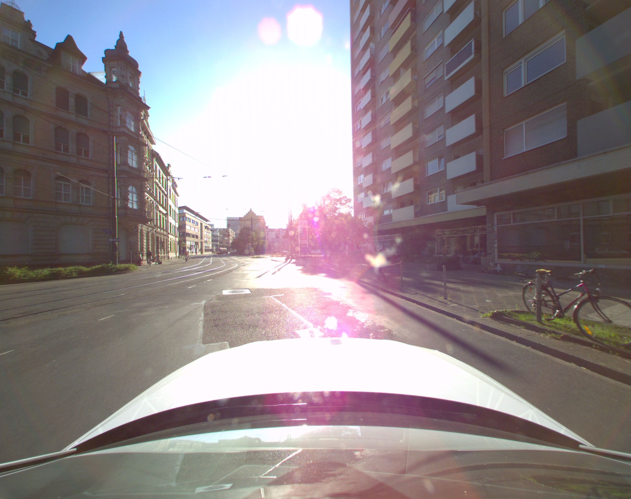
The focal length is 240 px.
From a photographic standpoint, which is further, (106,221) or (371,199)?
(371,199)

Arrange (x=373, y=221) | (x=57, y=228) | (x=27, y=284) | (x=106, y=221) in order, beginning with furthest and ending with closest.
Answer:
(x=373, y=221), (x=106, y=221), (x=57, y=228), (x=27, y=284)

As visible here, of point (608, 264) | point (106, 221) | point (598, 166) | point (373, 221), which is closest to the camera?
point (598, 166)

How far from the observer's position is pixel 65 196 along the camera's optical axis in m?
20.7

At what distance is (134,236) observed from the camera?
25.2 meters

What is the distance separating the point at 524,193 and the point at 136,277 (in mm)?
20911

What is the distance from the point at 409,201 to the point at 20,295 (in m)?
29.2

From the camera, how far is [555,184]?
837 cm

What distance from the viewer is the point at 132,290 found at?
958 centimetres

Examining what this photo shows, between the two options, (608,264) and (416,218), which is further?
(416,218)

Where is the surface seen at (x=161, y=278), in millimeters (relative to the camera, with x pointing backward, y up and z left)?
(-13643, -1742, 9151)

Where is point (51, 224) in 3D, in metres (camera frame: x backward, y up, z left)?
(-19.61, 1.96, 22.34)

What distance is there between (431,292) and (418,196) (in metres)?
20.4

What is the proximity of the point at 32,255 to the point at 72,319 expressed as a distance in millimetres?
22211

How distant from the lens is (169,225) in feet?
150

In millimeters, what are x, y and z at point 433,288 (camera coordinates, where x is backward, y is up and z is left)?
(-8403, -1416, -4034)

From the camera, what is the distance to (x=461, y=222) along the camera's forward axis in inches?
763

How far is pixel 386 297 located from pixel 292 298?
9.81 feet

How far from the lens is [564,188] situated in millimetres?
8977

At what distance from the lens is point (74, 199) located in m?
20.9

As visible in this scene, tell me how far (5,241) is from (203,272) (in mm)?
15548

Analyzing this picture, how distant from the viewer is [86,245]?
70.7ft

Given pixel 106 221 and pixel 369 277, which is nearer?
pixel 369 277
